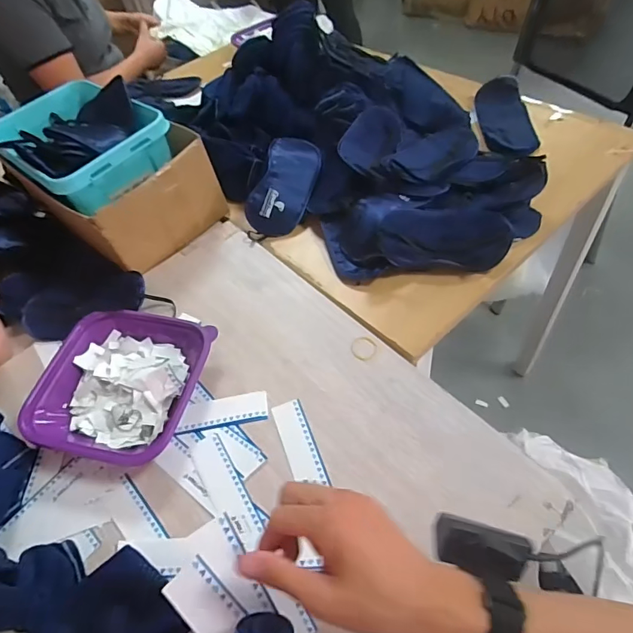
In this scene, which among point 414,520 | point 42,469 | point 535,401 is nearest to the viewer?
point 414,520

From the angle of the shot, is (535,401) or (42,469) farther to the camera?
(535,401)

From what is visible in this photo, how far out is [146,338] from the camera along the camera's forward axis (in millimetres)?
598

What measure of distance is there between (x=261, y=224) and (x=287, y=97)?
0.25 metres

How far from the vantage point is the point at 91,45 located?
120.0 cm

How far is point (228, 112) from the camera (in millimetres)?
806

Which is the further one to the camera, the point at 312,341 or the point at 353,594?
the point at 312,341

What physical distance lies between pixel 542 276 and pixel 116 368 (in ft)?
3.18

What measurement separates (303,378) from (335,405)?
0.06 meters

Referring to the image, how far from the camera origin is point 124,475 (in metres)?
0.51

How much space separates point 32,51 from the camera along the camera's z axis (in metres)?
1.07

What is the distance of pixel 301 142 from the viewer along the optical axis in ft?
2.47

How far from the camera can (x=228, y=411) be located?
1.777 ft

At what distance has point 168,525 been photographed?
1.541 feet

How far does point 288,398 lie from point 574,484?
0.63m

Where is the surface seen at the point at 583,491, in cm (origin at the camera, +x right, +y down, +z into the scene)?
(49.0, 32.1, 83.9)

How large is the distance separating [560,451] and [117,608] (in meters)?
0.82

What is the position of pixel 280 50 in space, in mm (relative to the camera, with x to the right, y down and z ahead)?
(-64, -475, 818)

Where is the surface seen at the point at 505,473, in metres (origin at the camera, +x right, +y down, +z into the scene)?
(0.191, 0.159, 0.462)

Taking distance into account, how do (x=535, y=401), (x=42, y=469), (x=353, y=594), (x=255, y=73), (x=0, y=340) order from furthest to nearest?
(x=535, y=401) → (x=255, y=73) → (x=0, y=340) → (x=42, y=469) → (x=353, y=594)

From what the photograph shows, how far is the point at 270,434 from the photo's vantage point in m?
0.52

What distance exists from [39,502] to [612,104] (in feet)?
5.13

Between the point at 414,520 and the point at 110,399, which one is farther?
the point at 110,399
